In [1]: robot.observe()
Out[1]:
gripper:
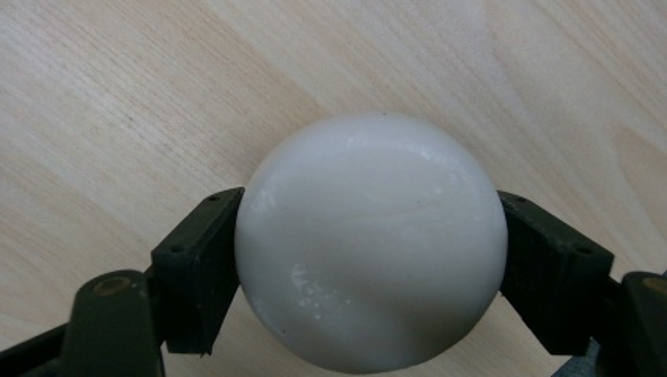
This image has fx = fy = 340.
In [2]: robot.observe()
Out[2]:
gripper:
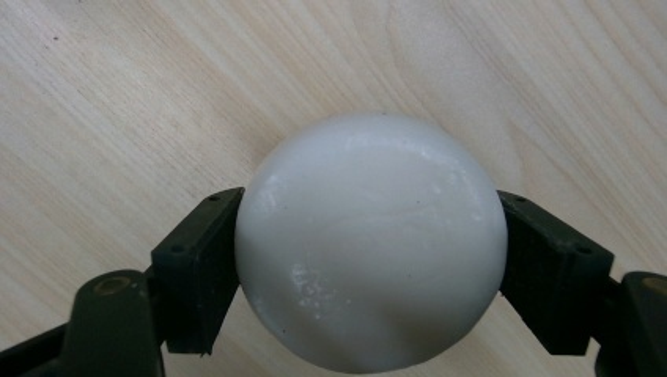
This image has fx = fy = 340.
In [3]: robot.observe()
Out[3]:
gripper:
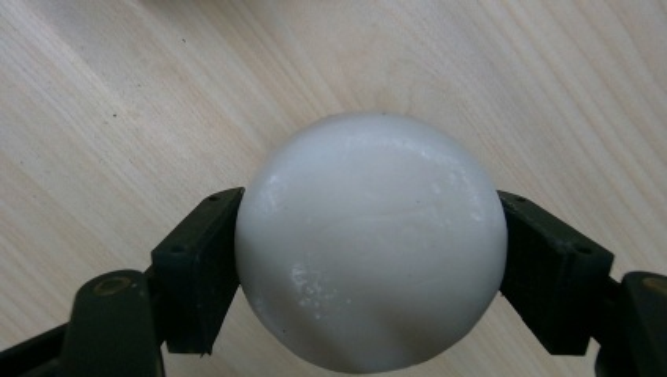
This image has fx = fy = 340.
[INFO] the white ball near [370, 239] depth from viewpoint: 7.2 cm
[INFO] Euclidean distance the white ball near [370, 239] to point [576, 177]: 13.5 cm
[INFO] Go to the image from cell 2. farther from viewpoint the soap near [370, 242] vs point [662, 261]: point [662, 261]
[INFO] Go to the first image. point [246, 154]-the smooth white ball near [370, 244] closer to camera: the smooth white ball near [370, 244]
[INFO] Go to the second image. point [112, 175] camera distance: 13.8 cm
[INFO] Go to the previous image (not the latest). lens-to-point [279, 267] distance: 7.6 cm
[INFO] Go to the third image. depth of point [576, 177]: 15.7 cm
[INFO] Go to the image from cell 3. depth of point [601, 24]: 14.6 cm
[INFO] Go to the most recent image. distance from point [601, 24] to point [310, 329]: 17.2 cm
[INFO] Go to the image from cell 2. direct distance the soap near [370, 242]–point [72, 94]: 13.3 cm
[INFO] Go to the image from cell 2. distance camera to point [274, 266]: 7.6 cm
